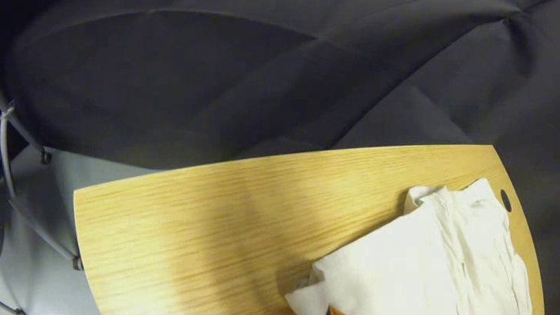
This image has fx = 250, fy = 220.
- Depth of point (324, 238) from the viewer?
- 16.3 centimetres
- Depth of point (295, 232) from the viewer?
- 15.9 centimetres
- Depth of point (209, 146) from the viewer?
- 76.2 centimetres
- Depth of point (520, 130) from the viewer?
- 41.5 centimetres
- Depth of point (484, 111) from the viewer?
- 47.8 centimetres
